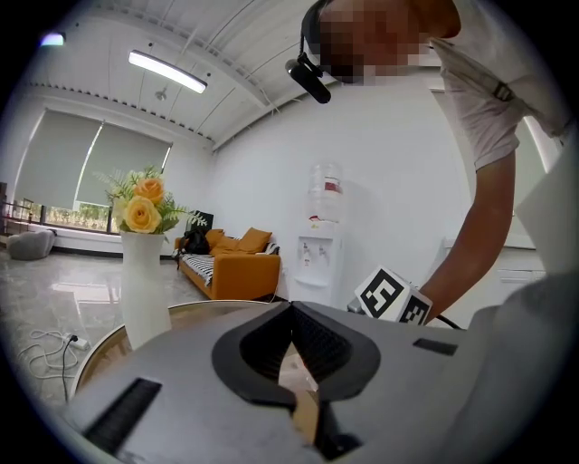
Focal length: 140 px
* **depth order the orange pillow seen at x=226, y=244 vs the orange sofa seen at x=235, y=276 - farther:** the orange pillow
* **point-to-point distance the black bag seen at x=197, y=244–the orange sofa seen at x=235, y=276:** 41 inches
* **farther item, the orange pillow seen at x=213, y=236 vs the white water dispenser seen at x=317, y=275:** the orange pillow
